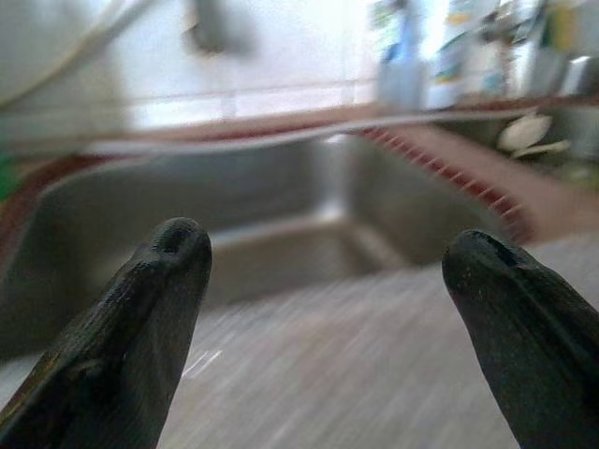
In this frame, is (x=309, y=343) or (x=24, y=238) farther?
(x=24, y=238)

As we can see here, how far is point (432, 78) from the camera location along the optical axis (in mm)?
557

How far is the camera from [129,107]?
1.606ft

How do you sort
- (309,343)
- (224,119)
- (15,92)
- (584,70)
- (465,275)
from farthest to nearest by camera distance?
(584,70), (224,119), (15,92), (309,343), (465,275)

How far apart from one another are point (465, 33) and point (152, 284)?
615mm

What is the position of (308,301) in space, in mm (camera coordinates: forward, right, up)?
(193, 2, -40)

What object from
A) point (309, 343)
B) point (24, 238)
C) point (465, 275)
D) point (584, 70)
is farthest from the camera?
point (584, 70)

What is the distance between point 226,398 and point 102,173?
366mm

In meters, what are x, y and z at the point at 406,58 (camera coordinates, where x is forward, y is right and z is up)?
(0.500, 0.137, 0.219)

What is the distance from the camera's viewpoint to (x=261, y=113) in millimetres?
564

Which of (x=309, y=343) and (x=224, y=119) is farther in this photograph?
(x=224, y=119)

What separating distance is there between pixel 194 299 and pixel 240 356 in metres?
0.08

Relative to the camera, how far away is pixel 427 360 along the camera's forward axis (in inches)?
6.36

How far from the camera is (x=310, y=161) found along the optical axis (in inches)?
20.65

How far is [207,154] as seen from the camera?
1.533 feet

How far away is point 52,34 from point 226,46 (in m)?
0.20

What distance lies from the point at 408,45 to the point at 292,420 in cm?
48.8

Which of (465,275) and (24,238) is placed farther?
(24,238)

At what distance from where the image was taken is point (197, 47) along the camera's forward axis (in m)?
0.49

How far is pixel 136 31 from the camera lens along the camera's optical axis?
0.45 meters

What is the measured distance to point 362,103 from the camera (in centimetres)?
61.9

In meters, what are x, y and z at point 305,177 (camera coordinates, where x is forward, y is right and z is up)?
(0.536, 0.003, 0.065)

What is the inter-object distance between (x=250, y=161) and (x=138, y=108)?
16.4 centimetres
